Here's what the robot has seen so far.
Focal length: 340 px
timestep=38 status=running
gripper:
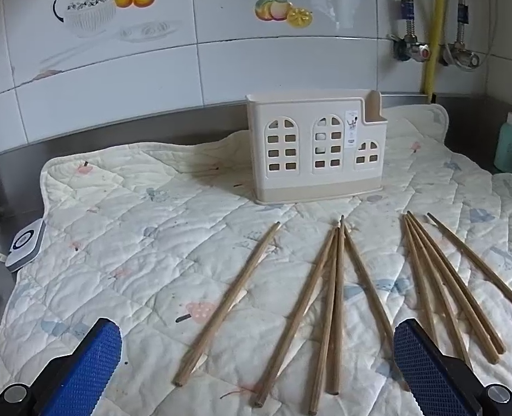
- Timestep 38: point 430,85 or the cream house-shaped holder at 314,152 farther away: point 430,85
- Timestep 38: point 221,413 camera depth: 0.21 metres
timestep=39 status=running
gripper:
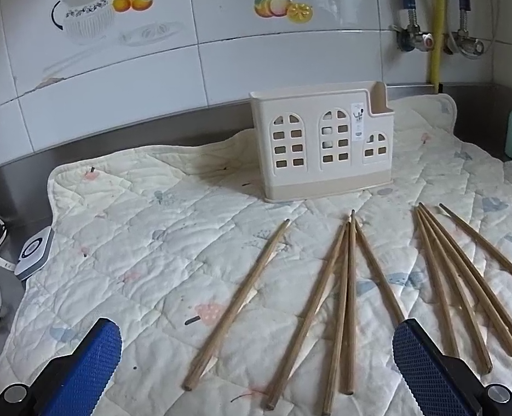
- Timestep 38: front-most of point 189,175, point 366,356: point 366,356
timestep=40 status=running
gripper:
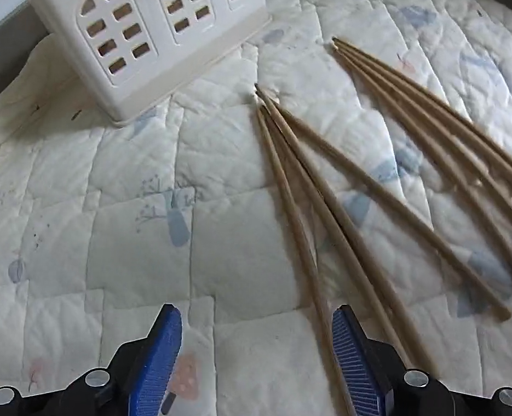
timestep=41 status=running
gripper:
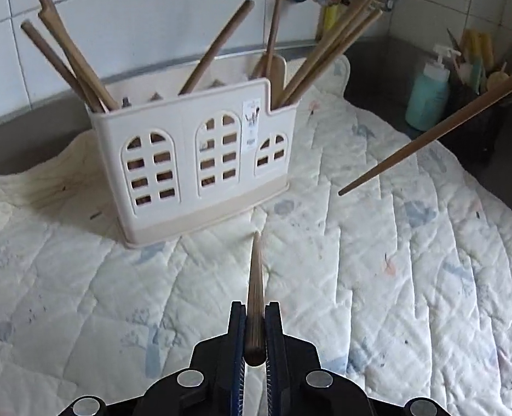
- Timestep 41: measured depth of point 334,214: 0.36 metres
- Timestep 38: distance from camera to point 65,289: 0.33 metres
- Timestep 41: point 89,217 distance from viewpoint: 0.34 metres
